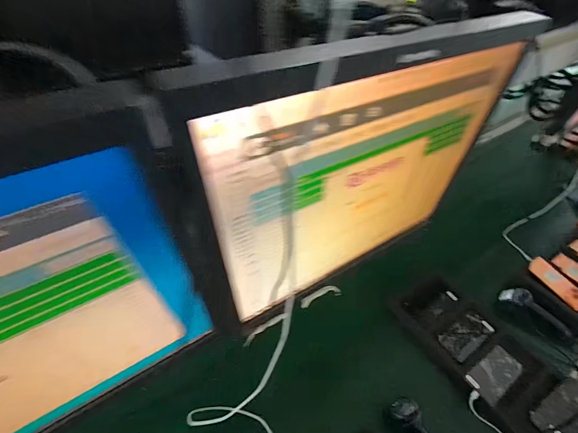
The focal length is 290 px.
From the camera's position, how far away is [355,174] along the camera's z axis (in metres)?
0.29

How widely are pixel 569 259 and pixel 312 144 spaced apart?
116.8cm

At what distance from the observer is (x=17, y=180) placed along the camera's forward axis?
13.2 cm

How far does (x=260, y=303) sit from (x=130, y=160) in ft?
0.76

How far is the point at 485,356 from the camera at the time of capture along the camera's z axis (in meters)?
0.72

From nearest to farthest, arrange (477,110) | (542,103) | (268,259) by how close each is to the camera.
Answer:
(268,259) → (477,110) → (542,103)

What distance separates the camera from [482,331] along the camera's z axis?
0.77 metres

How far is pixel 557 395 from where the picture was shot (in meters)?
0.65

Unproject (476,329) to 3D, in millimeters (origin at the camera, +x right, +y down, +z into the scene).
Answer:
(519, 311, 776)

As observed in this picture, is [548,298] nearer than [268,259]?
No

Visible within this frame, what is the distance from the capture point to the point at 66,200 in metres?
0.15

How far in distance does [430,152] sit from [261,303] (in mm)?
261

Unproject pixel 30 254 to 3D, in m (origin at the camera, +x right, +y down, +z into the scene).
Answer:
(-0.133, 0.020, 0.159)

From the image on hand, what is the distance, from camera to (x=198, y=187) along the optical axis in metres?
0.20

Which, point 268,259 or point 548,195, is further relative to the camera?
point 548,195

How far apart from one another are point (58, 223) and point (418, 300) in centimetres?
85.5

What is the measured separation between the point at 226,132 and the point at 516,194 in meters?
0.98

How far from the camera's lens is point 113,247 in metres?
0.18

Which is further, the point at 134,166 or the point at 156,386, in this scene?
the point at 156,386

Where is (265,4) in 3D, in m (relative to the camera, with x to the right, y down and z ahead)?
(-0.021, -0.199, 0.281)

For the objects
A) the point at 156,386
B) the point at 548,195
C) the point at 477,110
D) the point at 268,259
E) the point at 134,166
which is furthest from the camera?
the point at 548,195

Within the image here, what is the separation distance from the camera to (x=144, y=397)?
0.51 metres

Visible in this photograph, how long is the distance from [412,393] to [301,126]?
77.5cm
